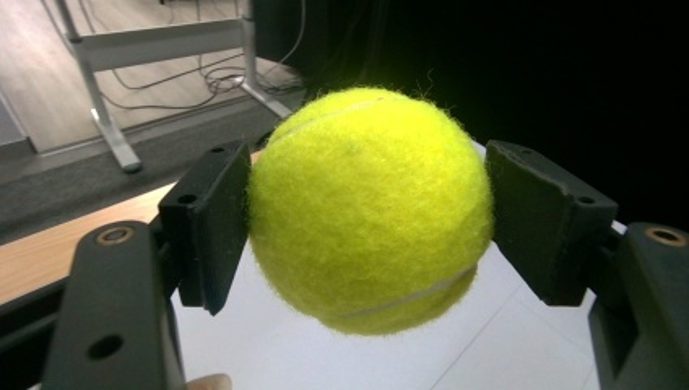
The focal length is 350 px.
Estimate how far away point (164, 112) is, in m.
1.803
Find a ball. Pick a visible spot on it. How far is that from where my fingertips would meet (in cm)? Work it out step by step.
Where the fingertips would meet: pixel (359, 179), depth ≈ 10.8 cm
Ball: pixel (369, 208), depth ≈ 8.6 cm
Ahead = object depth − fingertip depth = 8.6 − 10.8 = -2.2 cm
Right of the fingertips ≈ 0.2 cm
Down from the fingertips ≈ 0.8 cm
Total distance = √(ahead² + right² + down²) = √((-2.2)² + 0.2² + 0.8²) = 2.3 cm
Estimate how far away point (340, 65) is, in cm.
182.6
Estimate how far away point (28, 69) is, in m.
1.960
